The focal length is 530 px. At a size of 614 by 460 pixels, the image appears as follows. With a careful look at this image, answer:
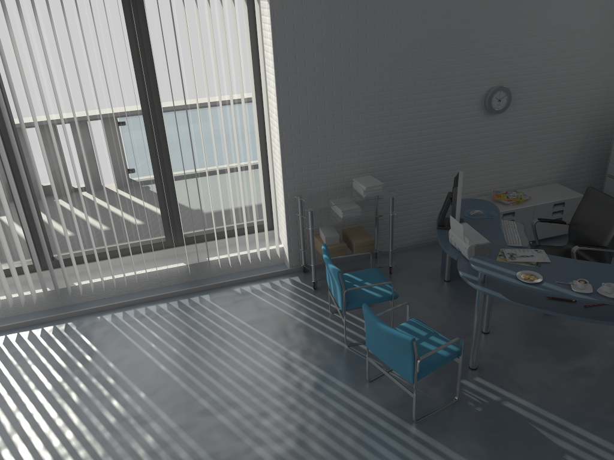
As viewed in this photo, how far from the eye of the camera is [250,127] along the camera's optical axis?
534 centimetres

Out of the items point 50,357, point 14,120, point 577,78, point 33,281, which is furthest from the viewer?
point 577,78

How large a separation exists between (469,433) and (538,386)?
0.73m

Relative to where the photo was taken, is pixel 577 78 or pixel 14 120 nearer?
pixel 14 120

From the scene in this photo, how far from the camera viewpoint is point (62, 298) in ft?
16.6

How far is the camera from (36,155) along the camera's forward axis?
4.84 meters

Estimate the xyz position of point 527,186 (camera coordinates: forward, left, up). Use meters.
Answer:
(5.95, -2.47, 0.49)

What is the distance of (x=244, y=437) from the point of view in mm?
3503

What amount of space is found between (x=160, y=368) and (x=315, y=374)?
1218 millimetres

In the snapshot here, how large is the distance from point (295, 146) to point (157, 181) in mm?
1409

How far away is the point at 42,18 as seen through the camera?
14.5 ft

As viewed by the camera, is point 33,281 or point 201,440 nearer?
point 201,440

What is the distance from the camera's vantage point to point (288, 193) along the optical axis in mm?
5098

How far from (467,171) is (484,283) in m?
2.26

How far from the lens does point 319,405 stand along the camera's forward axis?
3.74 metres

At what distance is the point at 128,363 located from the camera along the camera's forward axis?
4.26m

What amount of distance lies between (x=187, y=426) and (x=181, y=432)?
6 centimetres

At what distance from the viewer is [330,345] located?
4.33m

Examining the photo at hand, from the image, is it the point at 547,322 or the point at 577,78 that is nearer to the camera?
the point at 547,322

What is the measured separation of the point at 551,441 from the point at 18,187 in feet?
15.6

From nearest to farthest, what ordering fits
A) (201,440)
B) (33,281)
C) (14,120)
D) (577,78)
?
(201,440) → (14,120) → (33,281) → (577,78)

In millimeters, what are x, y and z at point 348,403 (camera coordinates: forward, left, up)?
(3730, -288, -1222)

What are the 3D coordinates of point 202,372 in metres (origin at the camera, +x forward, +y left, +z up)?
(4.12, 0.81, -1.10)
